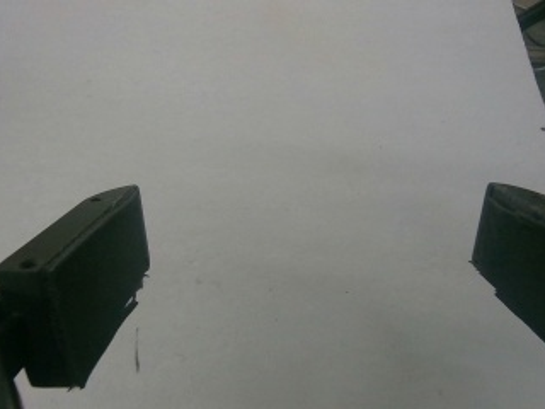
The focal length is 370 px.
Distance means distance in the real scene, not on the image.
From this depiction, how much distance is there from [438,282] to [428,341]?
2.3 centimetres

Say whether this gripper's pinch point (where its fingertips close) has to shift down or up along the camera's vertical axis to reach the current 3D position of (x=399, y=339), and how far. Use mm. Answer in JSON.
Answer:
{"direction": "down", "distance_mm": 40}

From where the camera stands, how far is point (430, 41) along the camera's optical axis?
213mm

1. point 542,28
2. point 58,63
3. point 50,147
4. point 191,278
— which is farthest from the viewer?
point 542,28

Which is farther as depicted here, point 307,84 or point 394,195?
point 307,84

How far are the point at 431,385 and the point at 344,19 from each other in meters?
0.21

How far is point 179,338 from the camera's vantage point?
0.13m

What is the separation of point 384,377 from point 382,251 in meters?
0.05

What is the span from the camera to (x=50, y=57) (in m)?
0.23

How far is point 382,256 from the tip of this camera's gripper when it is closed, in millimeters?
46

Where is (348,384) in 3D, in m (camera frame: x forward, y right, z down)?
(0.120, 0.025, 0.059)

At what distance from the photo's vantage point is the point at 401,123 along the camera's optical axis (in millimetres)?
180

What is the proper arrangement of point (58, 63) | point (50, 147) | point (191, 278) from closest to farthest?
point (191, 278)
point (50, 147)
point (58, 63)

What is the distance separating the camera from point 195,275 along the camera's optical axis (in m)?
0.14

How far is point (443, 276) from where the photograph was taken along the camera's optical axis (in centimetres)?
13.7

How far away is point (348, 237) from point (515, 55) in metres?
0.15

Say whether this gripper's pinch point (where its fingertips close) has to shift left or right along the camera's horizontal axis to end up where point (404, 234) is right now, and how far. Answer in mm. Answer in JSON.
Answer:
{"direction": "right", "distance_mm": 41}

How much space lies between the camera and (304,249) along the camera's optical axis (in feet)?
0.48

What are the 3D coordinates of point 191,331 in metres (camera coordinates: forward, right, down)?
(0.132, -0.029, 0.045)

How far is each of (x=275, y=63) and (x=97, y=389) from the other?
0.18m

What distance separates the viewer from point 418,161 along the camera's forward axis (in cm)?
16.7

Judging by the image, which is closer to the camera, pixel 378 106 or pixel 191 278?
pixel 191 278

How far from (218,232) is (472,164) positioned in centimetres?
11.7

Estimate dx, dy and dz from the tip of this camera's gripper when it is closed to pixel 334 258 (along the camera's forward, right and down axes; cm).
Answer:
(3.2, 1.2, 1.5)

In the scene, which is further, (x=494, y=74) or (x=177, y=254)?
(x=494, y=74)

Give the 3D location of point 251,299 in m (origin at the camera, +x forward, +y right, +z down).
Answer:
(0.137, -0.008, 0.035)

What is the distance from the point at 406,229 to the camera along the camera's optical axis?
0.488 feet
